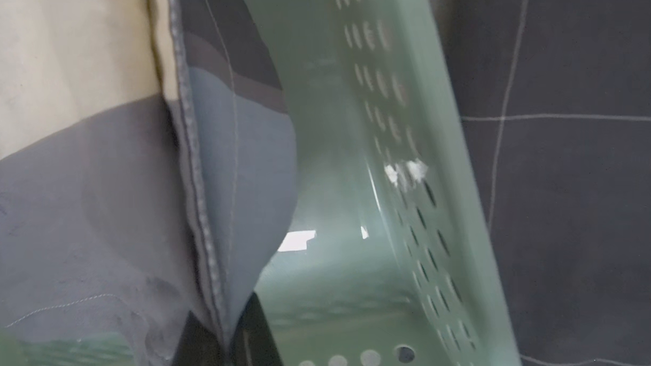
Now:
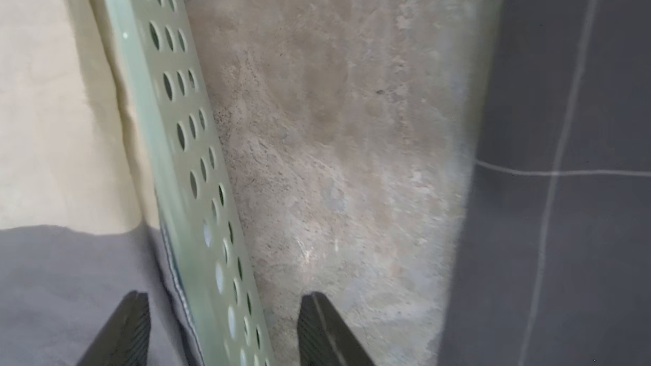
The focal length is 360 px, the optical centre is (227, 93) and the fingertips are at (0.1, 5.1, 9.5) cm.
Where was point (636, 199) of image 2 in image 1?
[569, 137]
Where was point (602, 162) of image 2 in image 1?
[540, 107]
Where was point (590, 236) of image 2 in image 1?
[532, 172]
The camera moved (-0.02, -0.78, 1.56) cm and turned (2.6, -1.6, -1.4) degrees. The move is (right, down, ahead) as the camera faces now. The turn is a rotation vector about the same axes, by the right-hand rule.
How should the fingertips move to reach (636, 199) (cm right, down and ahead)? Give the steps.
Same point in image 1: (569, 137)
Lens distortion: small
Corrected for the turn = (569, 137) rotated by (-2.6, 1.6, 1.4) degrees = (590, 164)
Parallax in x = 590 - 636 = -46 px
Pixels from centre = 590 - 227 = 363 px
Depth = (focal length × move right - pixels from centre × move ahead) / parallax = (360 × (-0.02) - 363 × 1.56) / (-46) = (-7.2 - 566.28) / (-46) = -573.48 / (-46) = 12.5 cm
Right of the camera ≈ 14.3 cm
Down from the camera ≈ 3.4 cm
Offset = (right, down, depth) - fingertips = (14.3, 3.4, 12.5) - (0.1, 5.1, 9.5) = (14.2, -1.7, 3.0) cm
Would the fingertips close on that exact spot? no
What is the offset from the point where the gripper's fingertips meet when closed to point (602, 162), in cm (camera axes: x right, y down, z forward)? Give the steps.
Same point in image 1: (540, 107)
Lens distortion: small
Corrected for the turn = (540, 107) rotated by (-2.6, 1.6, 1.4) degrees = (559, 132)
Parallax in x = 559 - 602 = -43 px
Pixels from centre = 559 - 227 = 332 px
Depth = (focal length × move right - pixels from centre × move ahead) / parallax = (360 × (-0.02) - 332 × 1.56) / (-43) = (-7.2 - 517.92) / (-43) = -525.12 / (-43) = 12.2 cm
Right of the camera = (x - centre x) × depth / focal length = (602 - 227) × 12.2 / 360 = 12.7 cm
Down from the camera = (y - centre y) × depth / focal length = (162 - 93) × 12.2 / 360 = 2.3 cm
Offset = (right, down, depth) - fingertips = (12.7, 2.3, 12.2) - (0.1, 5.1, 9.5) = (12.6, -2.8, 2.7) cm
Would the fingertips close on that exact spot? no
